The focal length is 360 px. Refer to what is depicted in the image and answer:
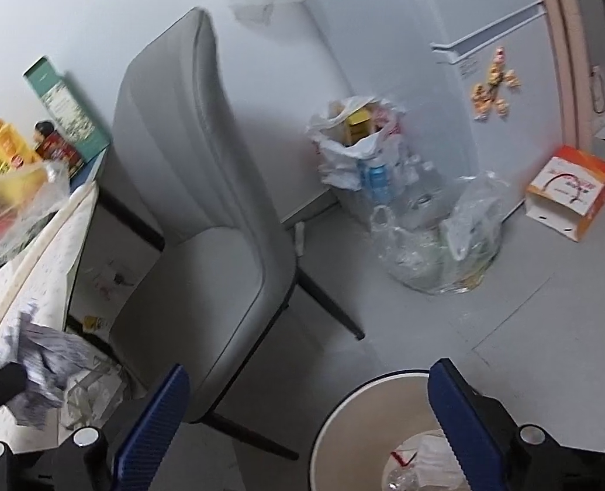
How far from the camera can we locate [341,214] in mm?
1352

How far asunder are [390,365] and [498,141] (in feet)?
2.092

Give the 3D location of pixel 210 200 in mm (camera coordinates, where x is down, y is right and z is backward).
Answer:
(-103, -208, -790)

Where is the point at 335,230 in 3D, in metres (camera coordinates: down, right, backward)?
(-0.053, 0.119, -1.306)

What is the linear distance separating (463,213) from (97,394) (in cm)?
141.3

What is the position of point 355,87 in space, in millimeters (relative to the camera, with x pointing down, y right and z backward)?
(-524, 173, -1101)

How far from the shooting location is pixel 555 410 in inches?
22.74

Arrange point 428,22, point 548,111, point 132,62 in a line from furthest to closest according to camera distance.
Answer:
point 548,111 → point 132,62 → point 428,22

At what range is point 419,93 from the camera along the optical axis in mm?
822

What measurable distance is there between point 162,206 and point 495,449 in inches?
34.87

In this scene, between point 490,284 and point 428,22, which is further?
point 490,284

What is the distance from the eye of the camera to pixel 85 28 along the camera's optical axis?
0.755m

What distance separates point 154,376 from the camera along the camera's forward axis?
611mm

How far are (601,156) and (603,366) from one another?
2.530 feet

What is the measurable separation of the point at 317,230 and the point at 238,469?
0.883 m

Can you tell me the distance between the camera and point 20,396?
0.500 ft

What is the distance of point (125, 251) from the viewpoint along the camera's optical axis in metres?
1.167

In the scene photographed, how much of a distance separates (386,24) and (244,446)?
115.9 cm

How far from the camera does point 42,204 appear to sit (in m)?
0.502

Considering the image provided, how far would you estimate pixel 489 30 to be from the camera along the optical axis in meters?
0.621

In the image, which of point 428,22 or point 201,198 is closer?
point 428,22

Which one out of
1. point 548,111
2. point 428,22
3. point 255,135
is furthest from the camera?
point 255,135

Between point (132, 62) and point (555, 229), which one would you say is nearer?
point (132, 62)
